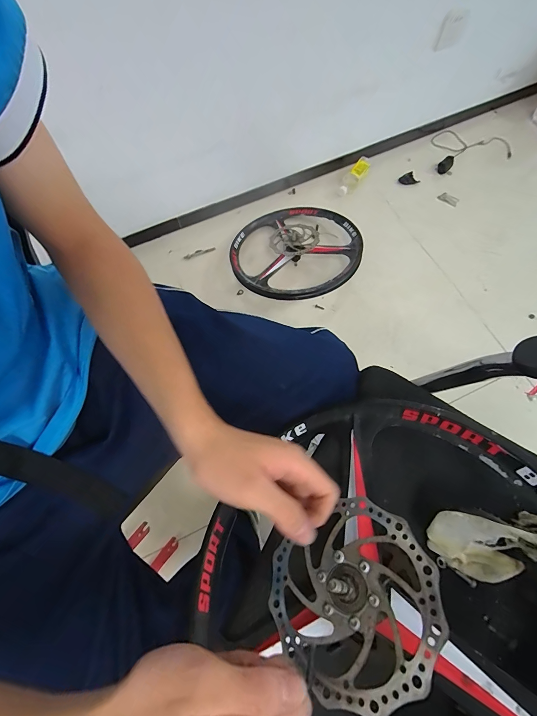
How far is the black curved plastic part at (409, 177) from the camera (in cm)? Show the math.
Edge pixels: (398, 183), (414, 176)
Physical size ≈ 6.7 cm
Size in the image = √((414 - 398)² + (183 - 176)²) = 17 px
Focal length ≈ 320 px
Distance = focal length × physical size / size in the image = 320 × 6.7 / 17 = 126.1 cm
